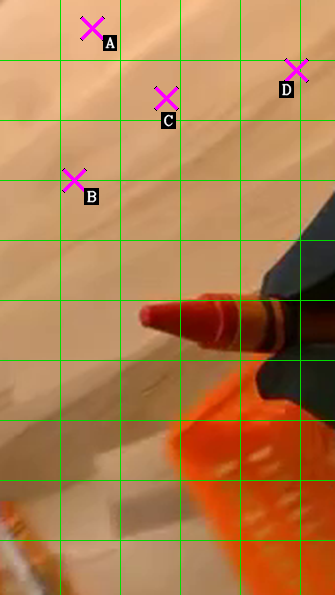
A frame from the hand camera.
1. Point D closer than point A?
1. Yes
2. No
1.
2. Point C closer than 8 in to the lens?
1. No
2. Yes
1.
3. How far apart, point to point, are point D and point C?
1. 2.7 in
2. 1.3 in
1.
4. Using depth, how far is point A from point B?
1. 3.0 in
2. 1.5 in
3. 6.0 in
1.
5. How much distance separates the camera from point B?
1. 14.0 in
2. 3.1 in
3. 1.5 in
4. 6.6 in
1.
